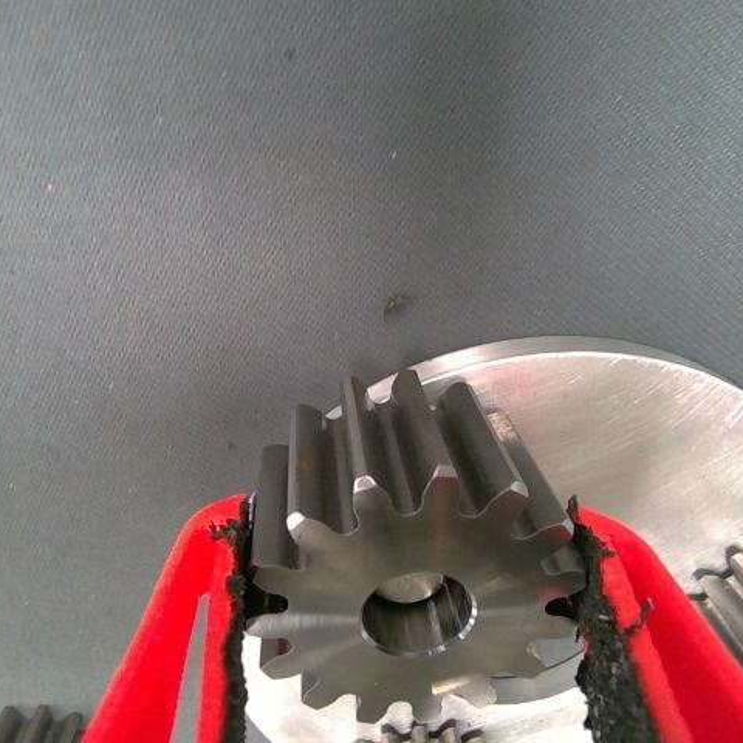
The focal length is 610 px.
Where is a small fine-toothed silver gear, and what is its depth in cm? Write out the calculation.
Pixel: (410, 540)
Endpoints: (253, 540), (576, 554)
Span in pixels = √((576 − 253)² + (554 − 540)²) = 323 px
Physical span ≈ 4.4 cm
Depth = focal length × physical span / span in pixels = 610 × 4.4 / 323 = 8.3 cm
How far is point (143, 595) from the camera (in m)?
0.140
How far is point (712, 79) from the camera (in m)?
0.097
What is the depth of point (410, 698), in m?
0.092
